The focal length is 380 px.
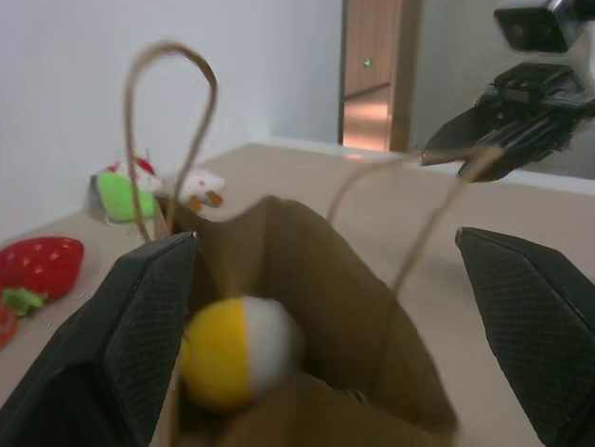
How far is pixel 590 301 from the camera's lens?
0.064 metres

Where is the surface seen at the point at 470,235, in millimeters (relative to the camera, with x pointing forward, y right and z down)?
(101, 47, 3)

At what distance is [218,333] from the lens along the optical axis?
0.231m

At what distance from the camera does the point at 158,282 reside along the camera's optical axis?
0.249 ft

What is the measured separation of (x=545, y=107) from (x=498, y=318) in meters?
0.196

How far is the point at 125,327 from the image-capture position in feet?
0.205

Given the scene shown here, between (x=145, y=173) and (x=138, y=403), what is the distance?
54.8 cm

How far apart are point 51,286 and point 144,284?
14.57 inches

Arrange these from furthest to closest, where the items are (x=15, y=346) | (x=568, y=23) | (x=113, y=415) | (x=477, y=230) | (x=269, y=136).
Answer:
(x=269, y=136)
(x=15, y=346)
(x=568, y=23)
(x=477, y=230)
(x=113, y=415)

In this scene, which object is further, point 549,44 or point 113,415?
point 549,44

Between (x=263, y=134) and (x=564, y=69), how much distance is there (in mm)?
772

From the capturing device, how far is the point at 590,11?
214mm

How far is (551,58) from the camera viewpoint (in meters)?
0.232

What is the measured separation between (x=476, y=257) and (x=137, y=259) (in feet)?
0.266

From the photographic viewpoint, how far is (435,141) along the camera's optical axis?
26.3 cm

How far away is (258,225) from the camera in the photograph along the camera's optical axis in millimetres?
253

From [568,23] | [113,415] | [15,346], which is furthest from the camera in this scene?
[15,346]

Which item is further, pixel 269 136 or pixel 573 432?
pixel 269 136

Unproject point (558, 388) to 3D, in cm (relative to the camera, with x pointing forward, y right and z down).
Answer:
(6.6, 4.7, 3.0)

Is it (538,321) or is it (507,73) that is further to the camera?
(507,73)

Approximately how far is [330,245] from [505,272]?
0.487 feet

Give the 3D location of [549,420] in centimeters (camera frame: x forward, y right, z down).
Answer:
(6.7, 4.6, 3.6)

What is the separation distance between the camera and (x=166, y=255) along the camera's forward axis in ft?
0.270
